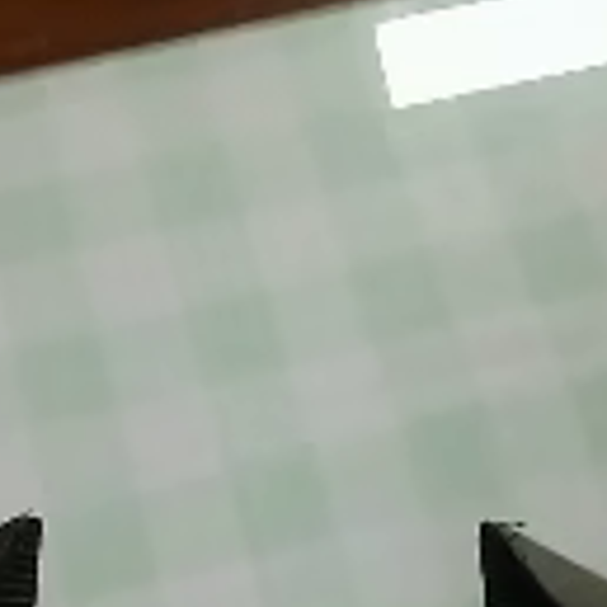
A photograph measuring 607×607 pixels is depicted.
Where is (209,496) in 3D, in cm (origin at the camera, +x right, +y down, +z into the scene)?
(-4.0, 8.3, 48.0)

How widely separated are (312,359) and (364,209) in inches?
3.14

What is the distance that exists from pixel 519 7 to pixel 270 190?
6.50 inches

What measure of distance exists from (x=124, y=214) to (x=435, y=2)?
0.194 metres

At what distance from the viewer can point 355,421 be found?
497 millimetres

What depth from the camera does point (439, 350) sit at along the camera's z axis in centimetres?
51.2

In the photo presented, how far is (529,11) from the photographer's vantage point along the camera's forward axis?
23.09 inches

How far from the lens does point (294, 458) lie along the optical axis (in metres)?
0.488

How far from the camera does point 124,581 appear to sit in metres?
0.464

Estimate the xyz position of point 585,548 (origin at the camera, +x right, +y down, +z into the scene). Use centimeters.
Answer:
(12.1, 10.4, 47.9)

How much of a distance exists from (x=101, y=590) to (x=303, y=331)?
5.70 inches

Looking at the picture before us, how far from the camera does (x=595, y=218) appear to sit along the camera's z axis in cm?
54.2

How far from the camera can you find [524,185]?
1.794ft

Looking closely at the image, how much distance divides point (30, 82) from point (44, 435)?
7.08 inches

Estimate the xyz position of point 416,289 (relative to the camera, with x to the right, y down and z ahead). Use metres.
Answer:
(0.052, -0.006, 0.523)

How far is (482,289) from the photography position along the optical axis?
0.524m

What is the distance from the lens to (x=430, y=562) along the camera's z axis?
0.474 metres

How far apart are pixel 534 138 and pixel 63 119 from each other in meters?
0.227
